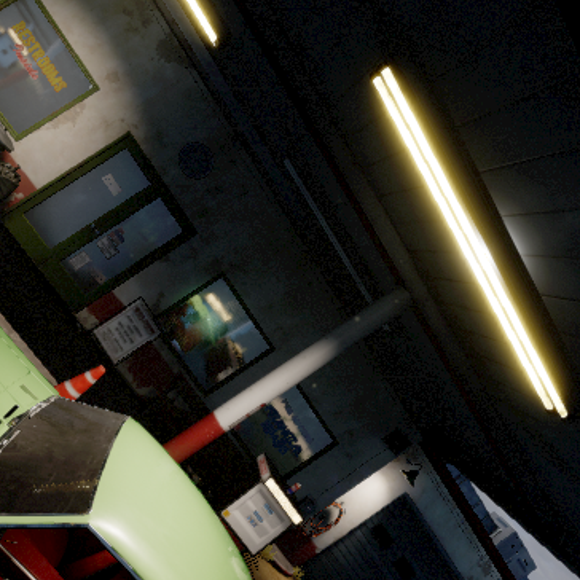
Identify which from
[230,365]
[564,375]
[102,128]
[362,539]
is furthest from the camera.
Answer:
[362,539]

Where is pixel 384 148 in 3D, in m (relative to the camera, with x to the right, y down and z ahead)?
(0.84, -1.22, 4.61)

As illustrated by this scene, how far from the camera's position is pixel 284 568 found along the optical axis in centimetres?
1011

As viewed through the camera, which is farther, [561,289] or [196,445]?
[196,445]

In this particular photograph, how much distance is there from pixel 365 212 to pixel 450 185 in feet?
5.96

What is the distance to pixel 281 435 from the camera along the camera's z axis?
964 cm

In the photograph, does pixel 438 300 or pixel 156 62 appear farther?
pixel 156 62

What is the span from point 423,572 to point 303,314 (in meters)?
7.29

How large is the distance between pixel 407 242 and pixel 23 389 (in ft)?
12.6

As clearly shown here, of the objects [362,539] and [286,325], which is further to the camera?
[362,539]

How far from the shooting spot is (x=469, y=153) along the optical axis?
3.45 meters

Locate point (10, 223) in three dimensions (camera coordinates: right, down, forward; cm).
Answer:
(-459, -105, 854)

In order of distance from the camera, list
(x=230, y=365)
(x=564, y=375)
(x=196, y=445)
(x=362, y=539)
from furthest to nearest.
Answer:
(x=362, y=539)
(x=230, y=365)
(x=196, y=445)
(x=564, y=375)

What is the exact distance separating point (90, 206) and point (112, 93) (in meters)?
1.84

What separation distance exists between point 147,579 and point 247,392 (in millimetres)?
3161

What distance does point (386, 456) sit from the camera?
32.8 feet

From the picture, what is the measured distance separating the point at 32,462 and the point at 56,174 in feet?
23.0

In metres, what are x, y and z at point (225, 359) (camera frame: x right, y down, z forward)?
(-1.19, 1.30, 9.32)

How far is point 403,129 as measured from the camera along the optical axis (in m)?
3.64

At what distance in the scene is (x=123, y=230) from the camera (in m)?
8.87

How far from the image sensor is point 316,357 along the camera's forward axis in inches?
217

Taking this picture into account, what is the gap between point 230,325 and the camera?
9.28 meters

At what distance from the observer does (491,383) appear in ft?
18.3
